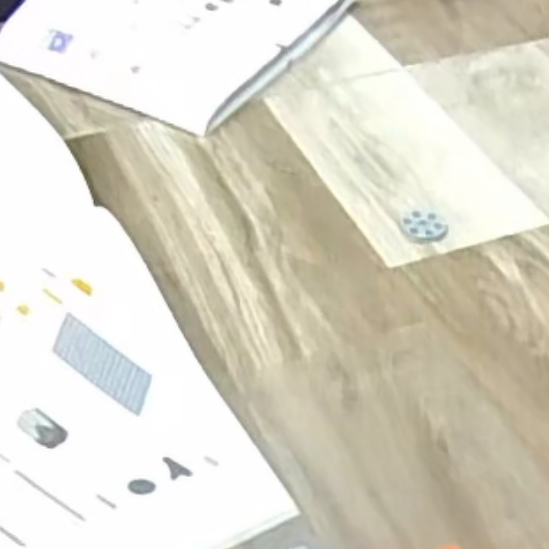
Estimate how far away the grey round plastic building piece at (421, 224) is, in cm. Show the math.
Edge pixels: (399, 226), (448, 226)
Physical span ≈ 2.6 cm
Span in the image = 448 - 399 = 49 px
Focal length ≈ 1050 px
Depth = focal length · physical span / span in the image = 1050 · 2.6 / 49 = 55.7 cm
